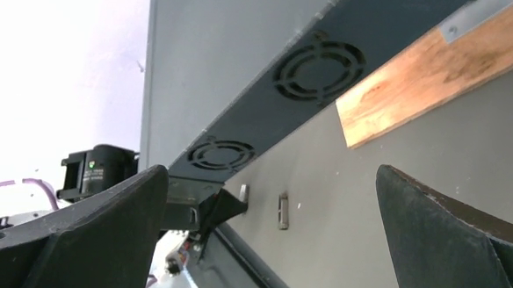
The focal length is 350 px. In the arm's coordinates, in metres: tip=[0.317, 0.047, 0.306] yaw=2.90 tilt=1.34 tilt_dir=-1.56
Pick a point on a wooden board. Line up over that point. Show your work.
Wooden board: pixel (434, 70)
Where the gripper would land: (494, 217)
Offset right in the picture ≈ -0.027 m
Offset up in the picture ≈ 0.172 m
Picture right, in the arm's axes = (cos(yaw), sin(yaw)) = (cos(2.90), sin(2.90)) = (-0.971, 0.239)
Picture up, in the arm's axes = (-sin(yaw), cos(yaw)) = (-0.239, -0.971)
Move = offset right × picture right + offset up × picture up = -0.027 × (-0.971, 0.239) + 0.172 × (-0.239, -0.971) = (-0.015, -0.173) m
New position = tip + move = (0.317, 0.047) + (-0.015, -0.173) = (0.302, -0.126) m
Distance to move = √((-0.015)² + (-0.173)²) = 0.174 m
Already lined up (within 0.02 m)? 0.174 ≥ 0.02, so no
